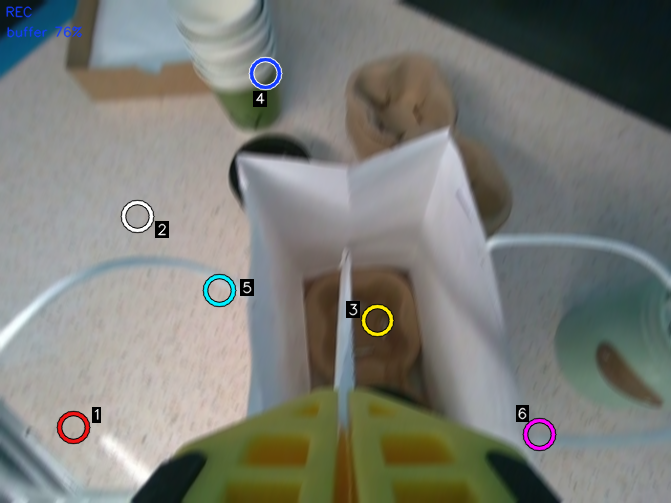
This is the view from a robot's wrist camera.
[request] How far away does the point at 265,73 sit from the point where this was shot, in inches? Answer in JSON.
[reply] {"estimate_in": 16.8}
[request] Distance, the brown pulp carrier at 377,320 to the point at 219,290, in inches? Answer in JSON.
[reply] {"estimate_in": 7.0}
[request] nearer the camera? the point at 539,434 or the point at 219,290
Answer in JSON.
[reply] {"estimate": "point at 539,434"}
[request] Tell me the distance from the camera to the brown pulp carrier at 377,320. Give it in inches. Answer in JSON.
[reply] {"estimate_in": 16.8}
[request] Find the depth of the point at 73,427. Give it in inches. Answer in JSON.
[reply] {"estimate_in": 16.2}
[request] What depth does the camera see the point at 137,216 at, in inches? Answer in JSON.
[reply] {"estimate_in": 19.3}
